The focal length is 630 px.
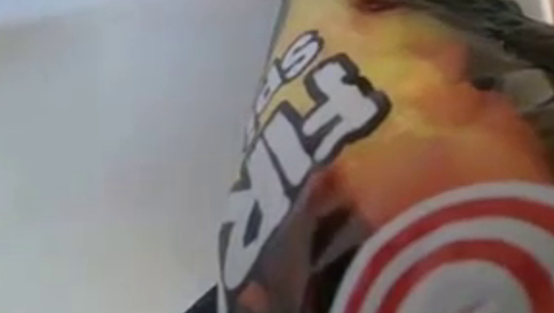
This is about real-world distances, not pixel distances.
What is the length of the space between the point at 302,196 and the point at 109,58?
10.3 cm

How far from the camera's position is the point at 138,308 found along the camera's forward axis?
6.83 inches

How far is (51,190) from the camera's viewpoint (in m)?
0.163

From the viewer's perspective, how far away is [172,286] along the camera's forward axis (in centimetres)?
17.4

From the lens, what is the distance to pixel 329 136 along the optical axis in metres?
0.071

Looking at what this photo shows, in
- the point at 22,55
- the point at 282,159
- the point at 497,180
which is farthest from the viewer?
the point at 22,55

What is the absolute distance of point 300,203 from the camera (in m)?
0.069

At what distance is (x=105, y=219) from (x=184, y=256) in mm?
23

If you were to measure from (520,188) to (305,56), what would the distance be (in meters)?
0.041

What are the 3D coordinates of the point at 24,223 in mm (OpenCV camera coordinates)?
(-64, 17, 163)

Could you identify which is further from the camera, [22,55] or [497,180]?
[22,55]

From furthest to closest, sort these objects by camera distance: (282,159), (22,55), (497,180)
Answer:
(22,55) > (282,159) > (497,180)

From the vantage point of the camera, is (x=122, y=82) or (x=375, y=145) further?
(x=122, y=82)

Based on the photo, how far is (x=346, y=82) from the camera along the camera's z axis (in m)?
0.075

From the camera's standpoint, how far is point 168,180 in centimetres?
17.0

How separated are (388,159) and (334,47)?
2.6 centimetres

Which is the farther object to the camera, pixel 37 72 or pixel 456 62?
pixel 37 72

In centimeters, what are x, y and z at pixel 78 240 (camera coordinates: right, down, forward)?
(-5.1, 2.2, 16.7)

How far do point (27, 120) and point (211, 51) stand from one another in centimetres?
4.8

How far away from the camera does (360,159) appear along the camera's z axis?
0.212 ft

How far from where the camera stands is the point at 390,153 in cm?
6.3

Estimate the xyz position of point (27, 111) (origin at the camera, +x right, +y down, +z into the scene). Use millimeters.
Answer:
(-61, -11, 158)

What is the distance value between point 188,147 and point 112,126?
0.78 inches
